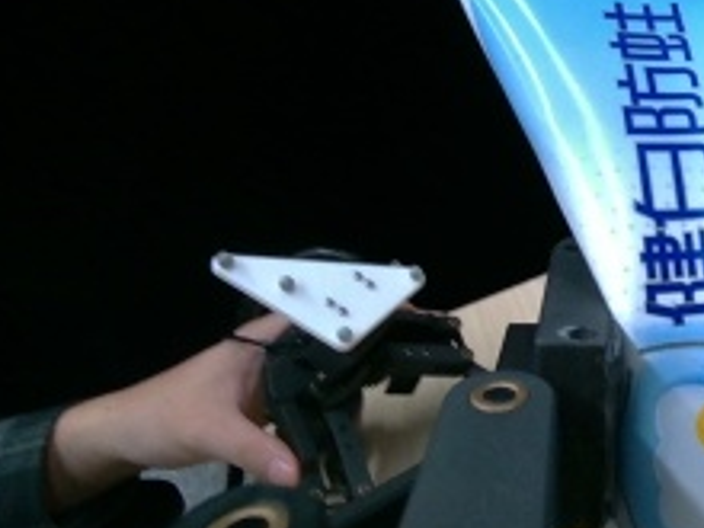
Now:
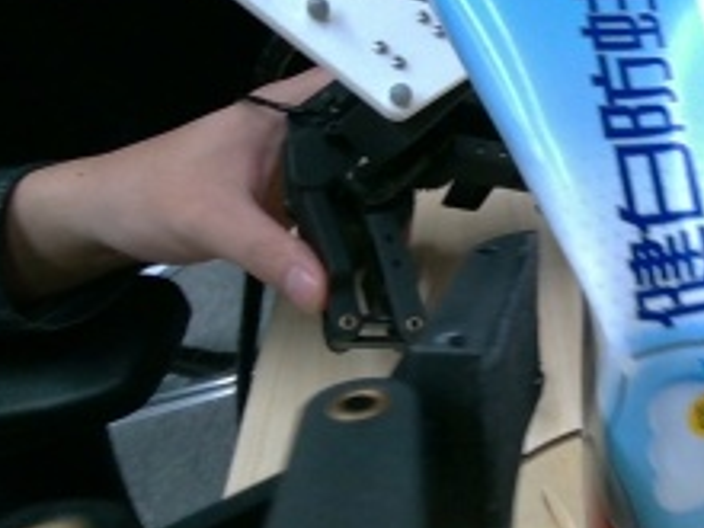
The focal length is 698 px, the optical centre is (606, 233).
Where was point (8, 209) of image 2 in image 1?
[50, 443]
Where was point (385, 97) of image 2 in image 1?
[334, 336]
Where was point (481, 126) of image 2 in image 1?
[407, 334]
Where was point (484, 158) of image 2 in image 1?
[412, 358]
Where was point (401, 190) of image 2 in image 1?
[350, 391]
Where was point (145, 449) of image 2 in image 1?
out of view
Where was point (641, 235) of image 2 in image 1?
moved
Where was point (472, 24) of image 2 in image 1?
moved
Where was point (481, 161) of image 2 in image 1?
[410, 361]
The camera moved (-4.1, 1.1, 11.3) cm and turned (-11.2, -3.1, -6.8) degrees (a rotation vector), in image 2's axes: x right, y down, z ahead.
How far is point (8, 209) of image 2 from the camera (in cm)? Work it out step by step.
Same point in image 1: (50, 443)
Lens distortion: too large to triangulate
Depth by eye ~ 26.7 cm
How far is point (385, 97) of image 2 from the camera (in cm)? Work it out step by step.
Same point in image 1: (334, 336)
Lens distortion: small
With the camera's turn undone = (334, 336) rotated by (11.2, 3.1, 6.8) degrees = (376, 169)
Shift in y = 169 - 97 = 72 px
Pixels from centre = 169 - 233 = -64 px
Depth = (focal length * move down - pixels from centre * move ahead) / shift = (698 * 1.1 - (-64) * 11.3) / 72 = (767.8 - (-723.2)) / 72 = 1491 / 72 = 20.7 cm
